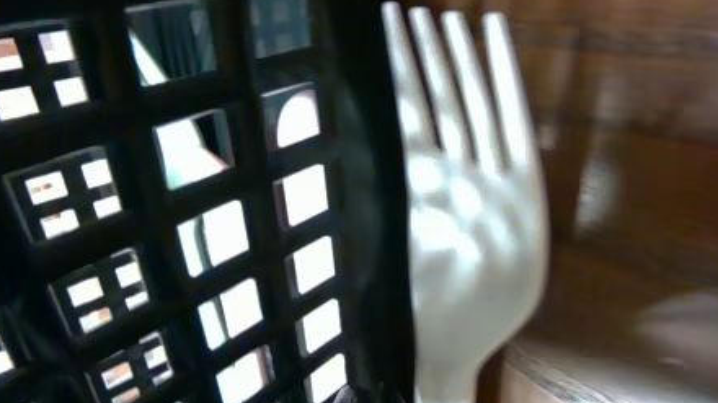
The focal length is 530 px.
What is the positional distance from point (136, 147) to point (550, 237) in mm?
57

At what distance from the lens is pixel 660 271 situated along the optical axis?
67mm

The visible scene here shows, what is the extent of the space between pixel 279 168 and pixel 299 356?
0.106 feet

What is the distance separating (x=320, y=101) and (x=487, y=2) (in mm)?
26

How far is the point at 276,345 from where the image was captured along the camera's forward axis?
3.19 inches

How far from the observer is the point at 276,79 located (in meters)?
0.068

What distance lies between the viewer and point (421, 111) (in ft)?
0.258

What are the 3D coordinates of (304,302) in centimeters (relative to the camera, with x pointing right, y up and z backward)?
(-0.9, -1.6, -8.3)

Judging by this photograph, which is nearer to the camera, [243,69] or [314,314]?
[243,69]

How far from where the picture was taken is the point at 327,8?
70mm

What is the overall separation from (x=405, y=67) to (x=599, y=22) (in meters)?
0.026

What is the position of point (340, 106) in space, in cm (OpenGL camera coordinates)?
(-0.3, 1.3, -7.6)

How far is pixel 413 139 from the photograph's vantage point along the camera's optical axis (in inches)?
3.19

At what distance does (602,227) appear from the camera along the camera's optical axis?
71 mm

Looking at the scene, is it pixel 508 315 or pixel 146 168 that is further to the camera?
pixel 508 315

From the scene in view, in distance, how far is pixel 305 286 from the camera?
0.082 metres

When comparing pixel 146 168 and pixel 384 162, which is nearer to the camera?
pixel 146 168

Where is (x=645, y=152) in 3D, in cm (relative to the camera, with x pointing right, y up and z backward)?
(3.5, 0.6, -6.4)

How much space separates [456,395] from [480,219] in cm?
3.9

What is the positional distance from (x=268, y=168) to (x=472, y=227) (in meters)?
0.032

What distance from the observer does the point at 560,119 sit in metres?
0.071
